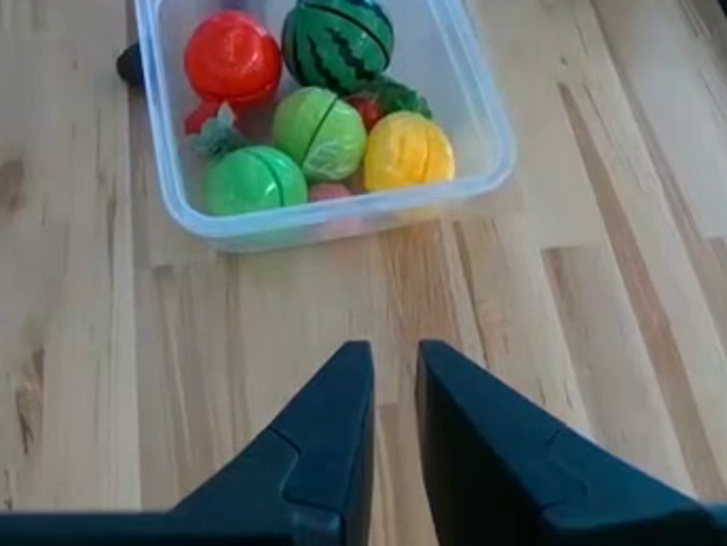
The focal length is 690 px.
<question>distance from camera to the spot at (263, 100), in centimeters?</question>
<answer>41.5 centimeters</answer>
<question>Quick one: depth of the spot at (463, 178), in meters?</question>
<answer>0.392 meters</answer>
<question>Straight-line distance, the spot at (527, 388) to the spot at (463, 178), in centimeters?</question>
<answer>12.1 centimeters</answer>
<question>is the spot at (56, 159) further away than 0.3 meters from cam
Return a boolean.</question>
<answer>True</answer>
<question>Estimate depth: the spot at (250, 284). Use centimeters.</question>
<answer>37.8 centimeters</answer>
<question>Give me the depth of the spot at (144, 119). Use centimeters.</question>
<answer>41.5 centimeters</answer>
